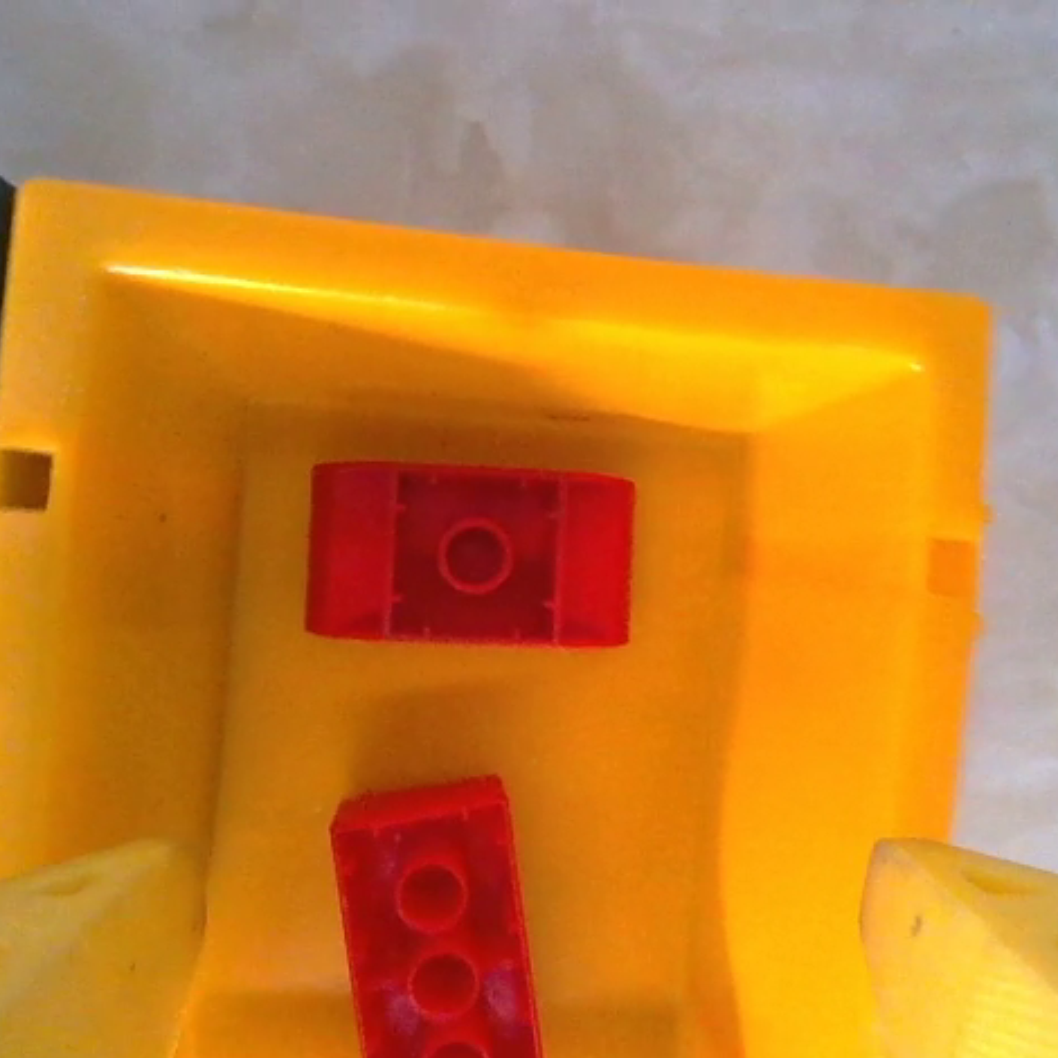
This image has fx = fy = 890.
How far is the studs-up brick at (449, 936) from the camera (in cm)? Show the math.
Physical size ≈ 3.1 cm
Edges: (348, 950), (524, 926)
Size in pixels = sqrt((524 - 348)^2 + (950 - 926)^2) = 178 px
Depth = focal length * physical size / size in pixels = 890 * 3.1 / 178 = 15.5 cm
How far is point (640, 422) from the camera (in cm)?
16.8
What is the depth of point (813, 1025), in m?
0.129
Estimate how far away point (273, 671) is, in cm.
17.4
